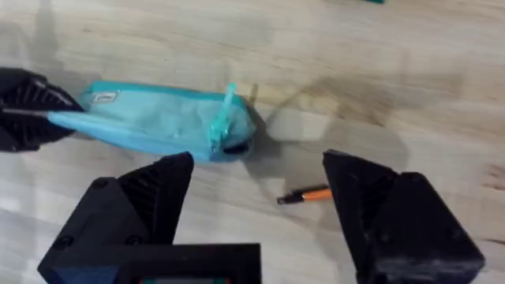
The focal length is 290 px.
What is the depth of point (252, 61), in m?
0.358
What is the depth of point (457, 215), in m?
0.332
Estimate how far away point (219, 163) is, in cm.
37.7
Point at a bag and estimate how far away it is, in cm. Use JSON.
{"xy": [150, 122], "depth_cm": 29.6}
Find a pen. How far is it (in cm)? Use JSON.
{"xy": [304, 196], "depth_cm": 35.1}
